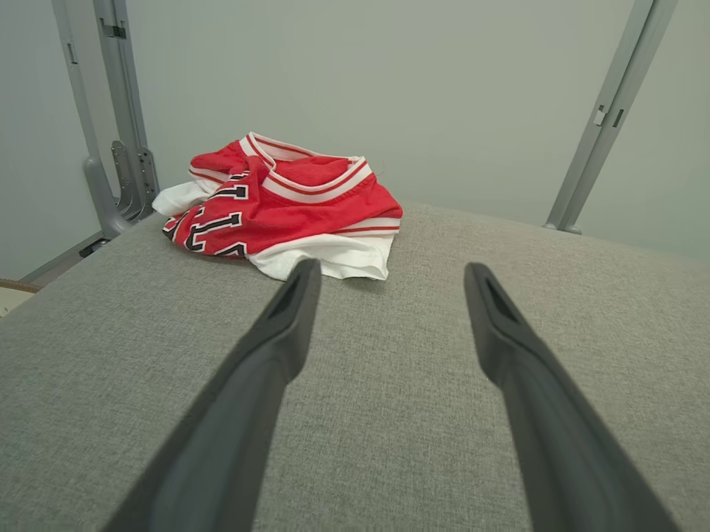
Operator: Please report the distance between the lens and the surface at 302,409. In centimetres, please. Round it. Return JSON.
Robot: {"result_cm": 21}
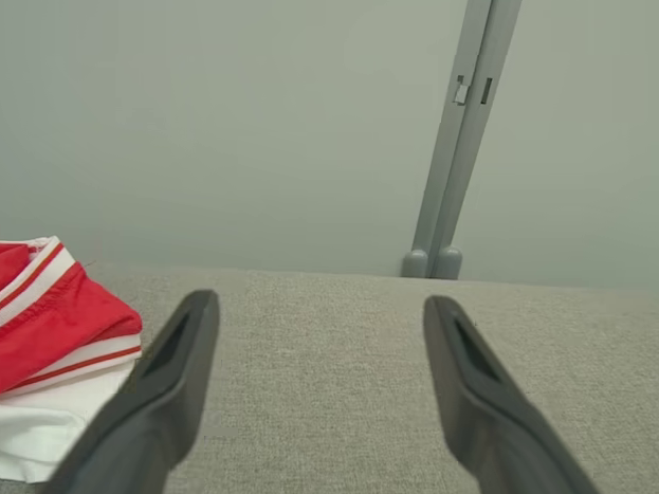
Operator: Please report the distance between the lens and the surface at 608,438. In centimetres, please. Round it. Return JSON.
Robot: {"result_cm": 29}
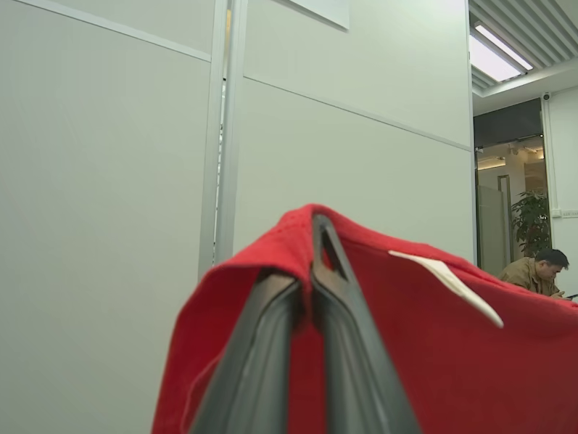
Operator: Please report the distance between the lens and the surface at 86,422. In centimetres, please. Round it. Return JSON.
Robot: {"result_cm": 53}
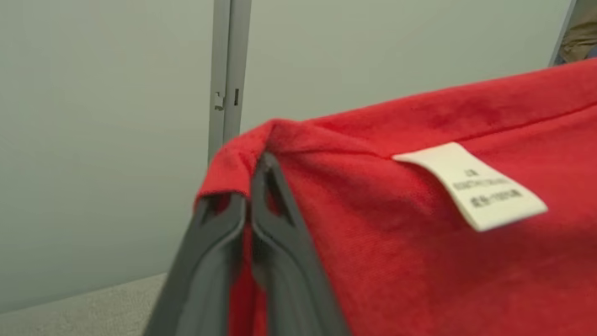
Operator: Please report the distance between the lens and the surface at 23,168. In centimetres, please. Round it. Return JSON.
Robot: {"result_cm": 43}
